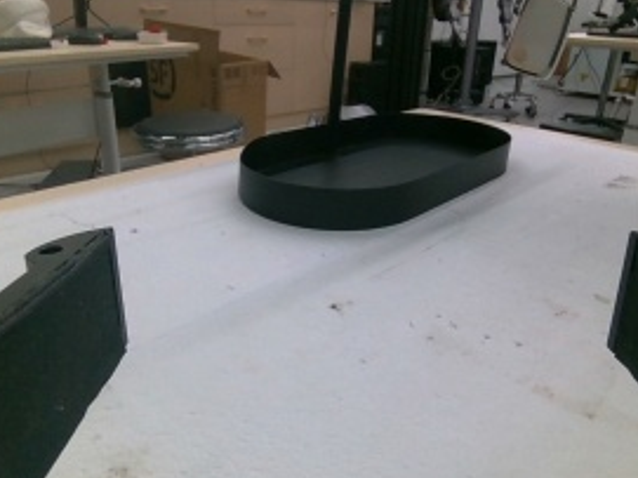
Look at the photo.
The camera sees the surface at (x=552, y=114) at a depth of 362.6 cm.
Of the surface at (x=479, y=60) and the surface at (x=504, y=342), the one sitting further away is the surface at (x=479, y=60).
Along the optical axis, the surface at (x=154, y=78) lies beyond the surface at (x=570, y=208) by 190.2 cm.
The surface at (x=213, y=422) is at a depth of 18.7 cm.
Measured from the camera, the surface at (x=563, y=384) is 21.3 cm away.
